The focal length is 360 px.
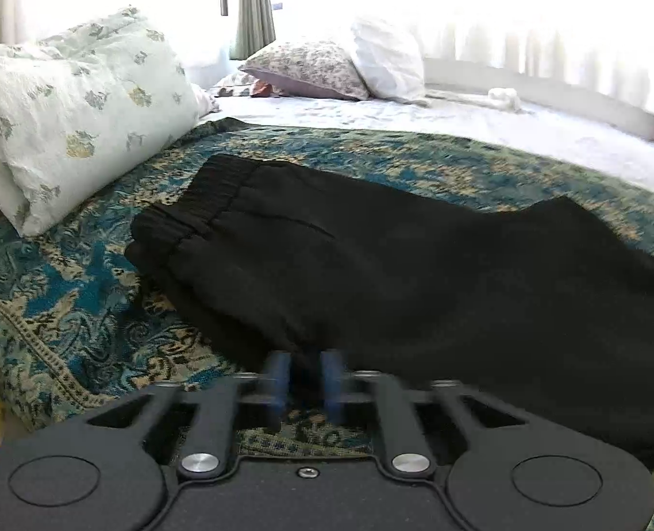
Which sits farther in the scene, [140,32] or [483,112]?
[483,112]

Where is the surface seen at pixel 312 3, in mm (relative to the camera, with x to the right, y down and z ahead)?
(-54, -1277, 1408)

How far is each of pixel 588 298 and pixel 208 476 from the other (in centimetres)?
26.7

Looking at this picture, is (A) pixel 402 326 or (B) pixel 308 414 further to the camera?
(A) pixel 402 326

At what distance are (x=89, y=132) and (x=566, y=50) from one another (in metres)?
1.82

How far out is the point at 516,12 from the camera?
3.779ft

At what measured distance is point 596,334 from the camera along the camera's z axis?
18.6cm

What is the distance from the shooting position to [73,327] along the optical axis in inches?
8.02

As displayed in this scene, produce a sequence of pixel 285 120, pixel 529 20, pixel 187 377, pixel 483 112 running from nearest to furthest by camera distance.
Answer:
pixel 187 377, pixel 285 120, pixel 483 112, pixel 529 20

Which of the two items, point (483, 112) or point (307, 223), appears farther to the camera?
point (483, 112)

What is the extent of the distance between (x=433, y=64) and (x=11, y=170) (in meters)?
1.64

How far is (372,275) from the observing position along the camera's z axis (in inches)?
9.03

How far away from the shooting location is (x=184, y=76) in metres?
0.59

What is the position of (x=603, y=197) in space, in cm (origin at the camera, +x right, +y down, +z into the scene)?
(41.8, -10.3, 41.7)

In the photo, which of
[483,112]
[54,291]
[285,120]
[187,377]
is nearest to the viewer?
[187,377]

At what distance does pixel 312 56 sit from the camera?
1.00 metres

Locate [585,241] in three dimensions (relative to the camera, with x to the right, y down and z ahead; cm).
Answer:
(22.8, -2.2, 25.6)

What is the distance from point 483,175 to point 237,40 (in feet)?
4.94

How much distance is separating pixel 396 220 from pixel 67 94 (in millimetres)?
458

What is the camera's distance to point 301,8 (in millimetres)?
1431

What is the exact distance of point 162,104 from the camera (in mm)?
521

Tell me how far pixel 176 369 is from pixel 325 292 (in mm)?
98

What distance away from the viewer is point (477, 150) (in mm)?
544
